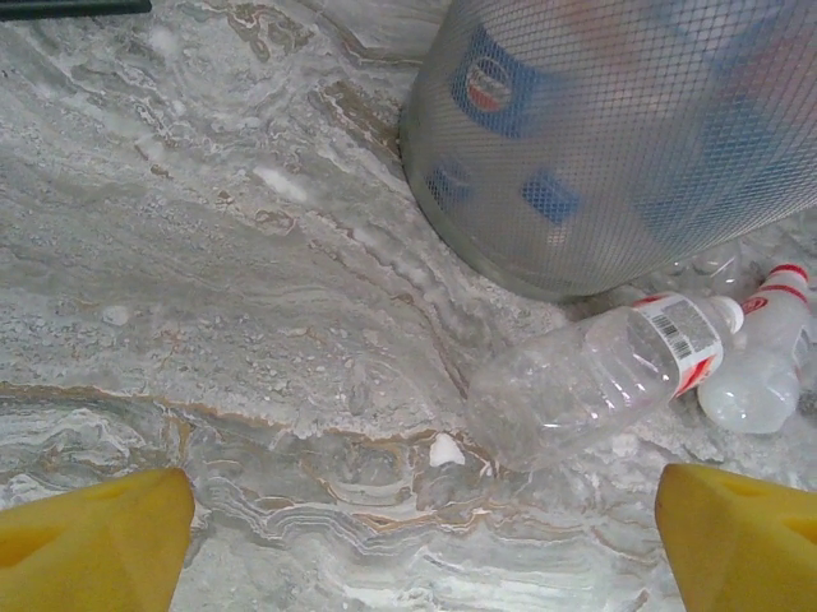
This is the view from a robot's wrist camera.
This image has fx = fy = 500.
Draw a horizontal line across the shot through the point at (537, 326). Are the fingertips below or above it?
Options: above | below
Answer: below
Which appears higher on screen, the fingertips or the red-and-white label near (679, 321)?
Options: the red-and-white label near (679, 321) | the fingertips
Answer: the red-and-white label near (679, 321)
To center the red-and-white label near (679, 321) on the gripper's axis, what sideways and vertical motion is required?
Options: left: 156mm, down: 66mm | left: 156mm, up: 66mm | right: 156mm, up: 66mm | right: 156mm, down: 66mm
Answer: right: 156mm, down: 66mm
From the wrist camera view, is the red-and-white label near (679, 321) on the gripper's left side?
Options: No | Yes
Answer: No
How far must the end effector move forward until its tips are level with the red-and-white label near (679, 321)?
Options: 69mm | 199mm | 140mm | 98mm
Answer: 199mm
